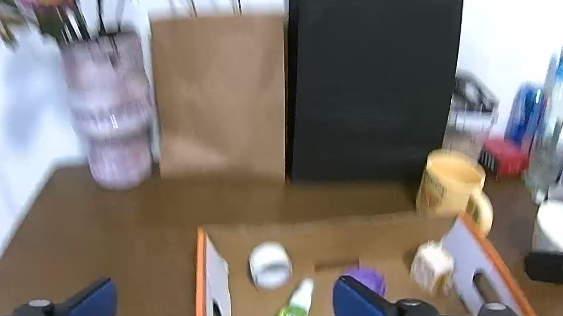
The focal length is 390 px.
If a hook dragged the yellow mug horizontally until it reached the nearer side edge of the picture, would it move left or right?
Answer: Right.
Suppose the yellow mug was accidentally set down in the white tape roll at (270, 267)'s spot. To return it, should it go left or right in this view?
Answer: Right.
